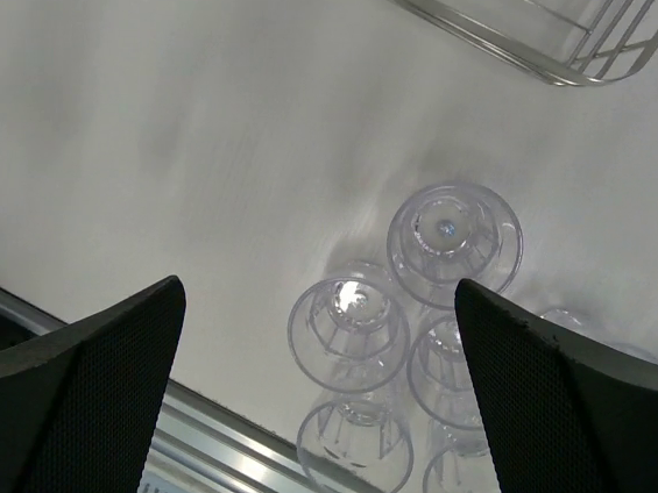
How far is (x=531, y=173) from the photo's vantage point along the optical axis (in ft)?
1.153

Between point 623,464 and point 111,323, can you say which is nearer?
point 623,464

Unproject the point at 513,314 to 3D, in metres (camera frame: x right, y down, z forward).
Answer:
(0.045, 0.017, 0.112)

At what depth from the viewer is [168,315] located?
137 millimetres

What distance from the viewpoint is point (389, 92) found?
35.7cm

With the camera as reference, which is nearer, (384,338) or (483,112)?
(483,112)

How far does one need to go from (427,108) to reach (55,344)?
32.2 centimetres

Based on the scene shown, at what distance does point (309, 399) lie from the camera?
42.0cm

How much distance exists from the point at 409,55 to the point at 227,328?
281 millimetres

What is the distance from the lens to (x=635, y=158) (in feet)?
1.107

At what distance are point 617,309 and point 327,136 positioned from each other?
269 millimetres

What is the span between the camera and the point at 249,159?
1.266 ft

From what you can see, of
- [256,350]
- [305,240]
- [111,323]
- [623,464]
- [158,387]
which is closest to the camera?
[623,464]

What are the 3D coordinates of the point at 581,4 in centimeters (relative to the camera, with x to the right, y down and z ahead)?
(18.3, -17.6, 32.3)

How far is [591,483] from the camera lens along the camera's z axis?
77 mm

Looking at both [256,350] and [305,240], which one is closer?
[305,240]

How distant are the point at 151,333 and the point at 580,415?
0.102 metres

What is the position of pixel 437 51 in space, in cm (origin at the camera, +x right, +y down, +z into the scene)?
(8.3, -15.0, 34.5)

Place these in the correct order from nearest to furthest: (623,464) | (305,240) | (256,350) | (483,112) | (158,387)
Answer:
1. (623,464)
2. (158,387)
3. (483,112)
4. (305,240)
5. (256,350)

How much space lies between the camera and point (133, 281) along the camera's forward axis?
0.427 m

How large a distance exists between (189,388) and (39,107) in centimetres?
29.8

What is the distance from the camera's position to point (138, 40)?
38.1 cm

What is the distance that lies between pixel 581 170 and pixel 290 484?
1.243 ft
